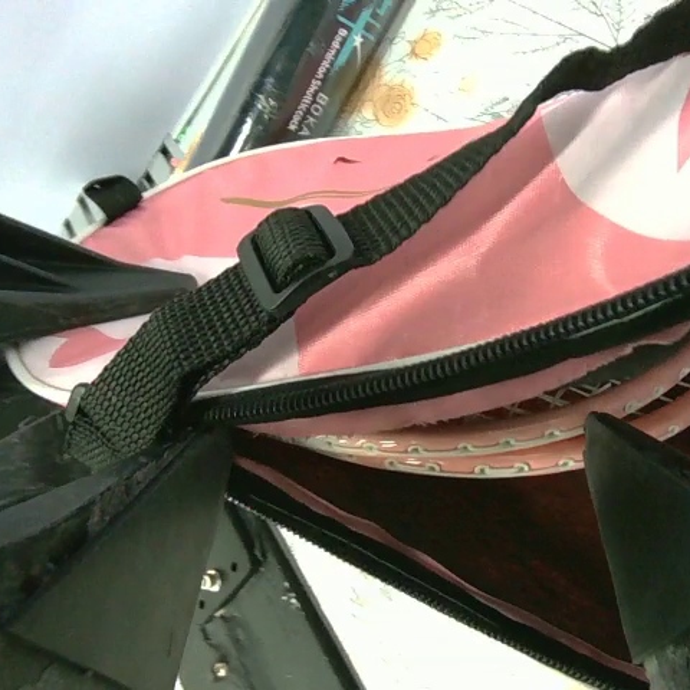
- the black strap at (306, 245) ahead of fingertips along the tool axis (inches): 0.3
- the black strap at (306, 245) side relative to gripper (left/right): left
